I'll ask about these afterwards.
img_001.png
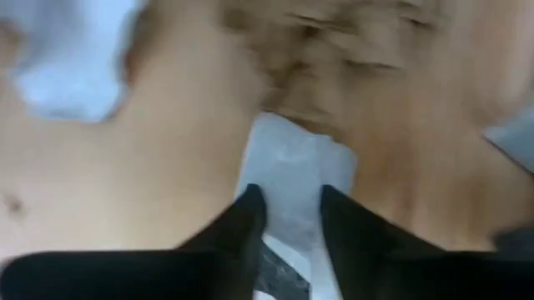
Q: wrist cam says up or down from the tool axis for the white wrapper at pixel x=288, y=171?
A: Up, as the camera sees it.
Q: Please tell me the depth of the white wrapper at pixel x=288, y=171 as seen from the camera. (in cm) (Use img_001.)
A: Close to 9.9 cm.
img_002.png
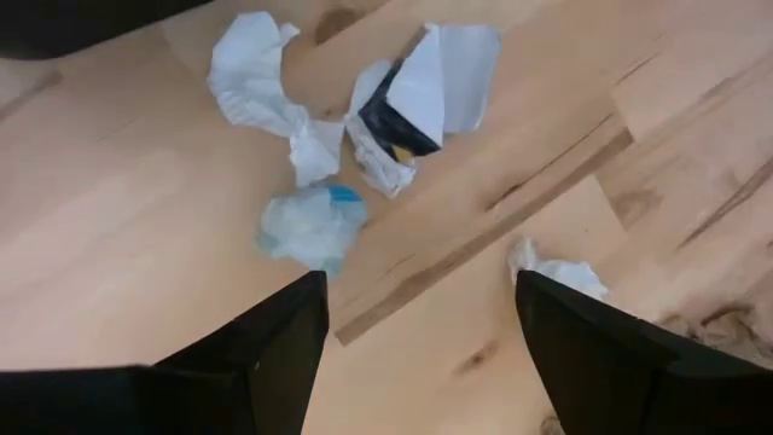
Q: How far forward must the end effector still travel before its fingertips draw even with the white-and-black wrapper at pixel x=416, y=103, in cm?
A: 8.1 cm or so.
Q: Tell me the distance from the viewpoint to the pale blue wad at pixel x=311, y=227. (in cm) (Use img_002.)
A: 17.0 cm.
